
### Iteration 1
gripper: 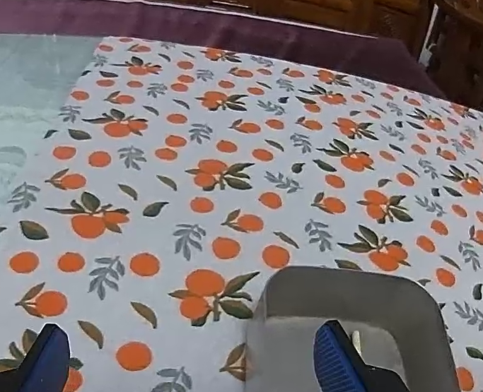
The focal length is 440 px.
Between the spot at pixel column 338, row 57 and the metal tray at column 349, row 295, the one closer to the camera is the metal tray at column 349, row 295.
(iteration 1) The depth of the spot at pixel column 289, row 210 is 38.4 cm.
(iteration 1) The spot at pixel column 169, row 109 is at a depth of 47.3 cm.

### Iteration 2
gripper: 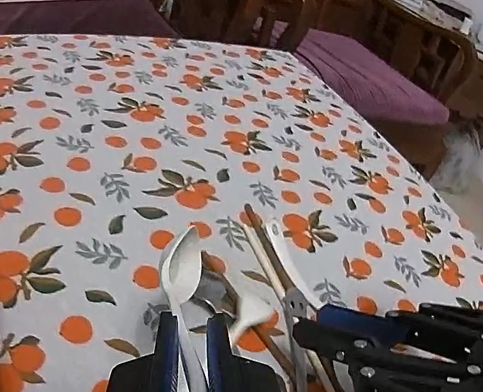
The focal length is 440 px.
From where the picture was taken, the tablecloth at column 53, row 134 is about 39.3 cm away.
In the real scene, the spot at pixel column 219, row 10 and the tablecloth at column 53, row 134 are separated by 61.1 cm, point to point.

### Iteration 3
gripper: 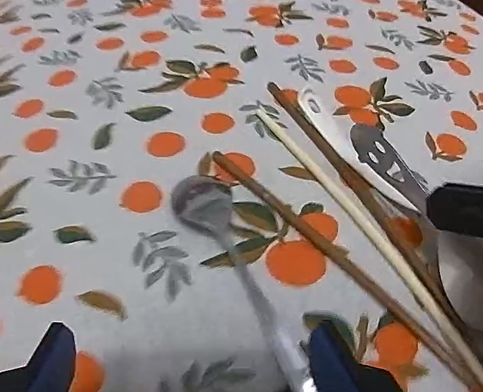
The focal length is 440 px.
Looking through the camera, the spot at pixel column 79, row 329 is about 16.7 cm away.
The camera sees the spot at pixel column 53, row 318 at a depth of 17.0 cm.

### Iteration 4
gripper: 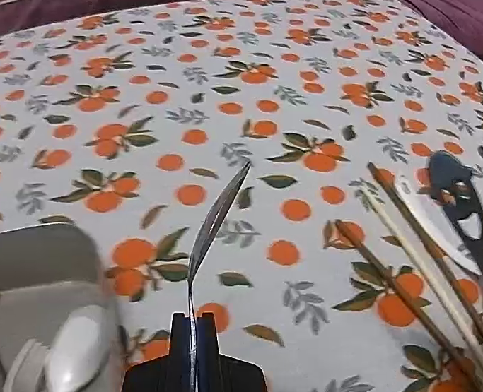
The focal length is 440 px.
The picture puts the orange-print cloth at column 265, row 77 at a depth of 44.4 cm.
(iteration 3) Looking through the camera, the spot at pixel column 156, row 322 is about 17.3 cm away.
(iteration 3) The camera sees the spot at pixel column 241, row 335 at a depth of 17.1 cm.
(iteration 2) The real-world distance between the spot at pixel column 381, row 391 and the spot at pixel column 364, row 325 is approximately 7.8 cm.
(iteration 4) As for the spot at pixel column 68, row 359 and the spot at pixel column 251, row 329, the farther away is the spot at pixel column 251, row 329.
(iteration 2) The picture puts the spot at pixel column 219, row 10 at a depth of 88.0 cm.
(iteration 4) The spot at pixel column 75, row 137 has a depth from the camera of 36.2 cm.
